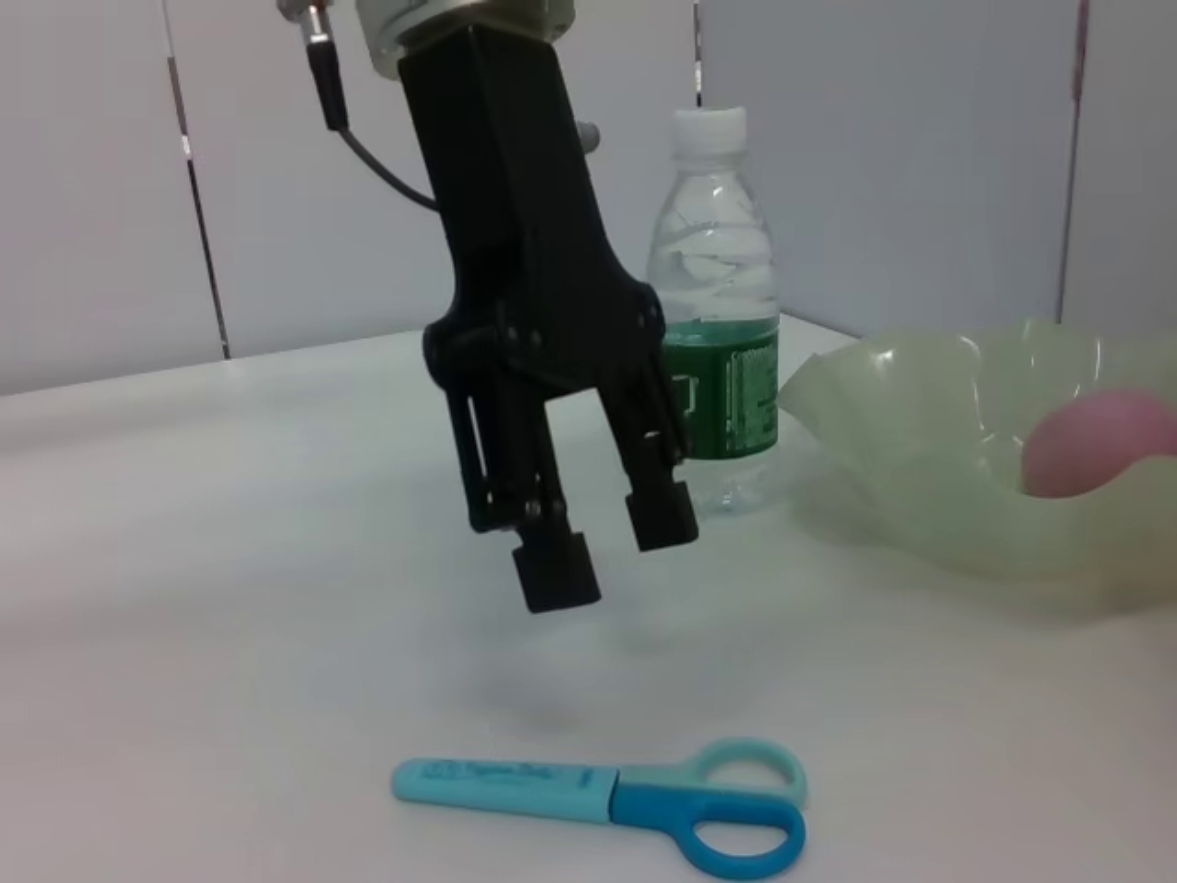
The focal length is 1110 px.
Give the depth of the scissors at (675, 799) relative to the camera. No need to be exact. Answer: Approximately 32 cm.
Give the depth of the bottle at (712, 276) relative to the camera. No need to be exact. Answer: Approximately 47 cm.
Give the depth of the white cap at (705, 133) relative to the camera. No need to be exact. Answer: Approximately 46 cm.
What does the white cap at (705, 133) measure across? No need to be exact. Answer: Approximately 2 cm.
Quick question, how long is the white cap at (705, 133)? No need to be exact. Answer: Approximately 3 cm.
